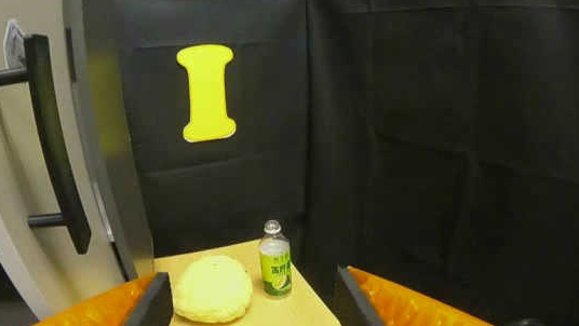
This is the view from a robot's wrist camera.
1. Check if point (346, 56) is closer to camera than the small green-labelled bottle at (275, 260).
no
